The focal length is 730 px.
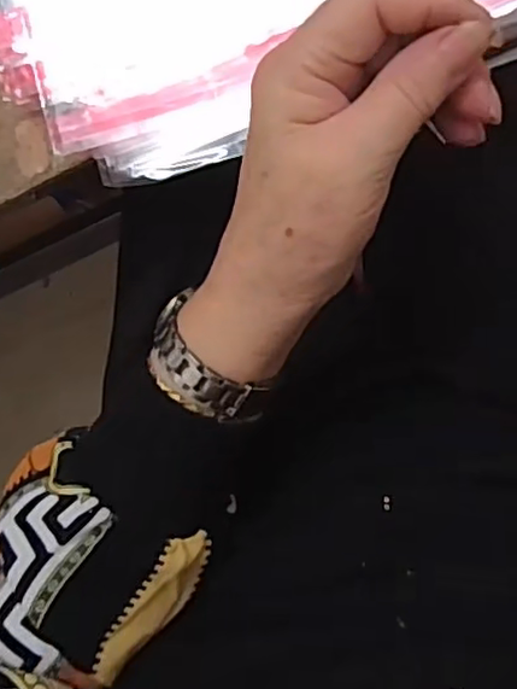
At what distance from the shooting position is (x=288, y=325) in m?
0.26

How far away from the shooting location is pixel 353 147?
0.23 m

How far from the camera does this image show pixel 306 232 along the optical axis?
0.24m

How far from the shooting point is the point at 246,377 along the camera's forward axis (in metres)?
0.27

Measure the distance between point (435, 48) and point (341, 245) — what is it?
0.230 feet

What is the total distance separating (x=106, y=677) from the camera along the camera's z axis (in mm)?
296

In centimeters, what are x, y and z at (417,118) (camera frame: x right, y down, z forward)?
(5.1, -7.4, 22.8)

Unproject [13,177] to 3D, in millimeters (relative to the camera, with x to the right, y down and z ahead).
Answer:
(-109, -75, 314)

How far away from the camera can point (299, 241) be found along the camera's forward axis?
9.41 inches

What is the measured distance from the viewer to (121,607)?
0.947 feet

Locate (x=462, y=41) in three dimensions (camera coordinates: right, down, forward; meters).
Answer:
(0.065, -0.097, 0.221)

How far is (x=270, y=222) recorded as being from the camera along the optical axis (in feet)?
0.79

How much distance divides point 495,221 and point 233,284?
204 mm

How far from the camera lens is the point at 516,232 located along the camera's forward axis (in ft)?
1.29
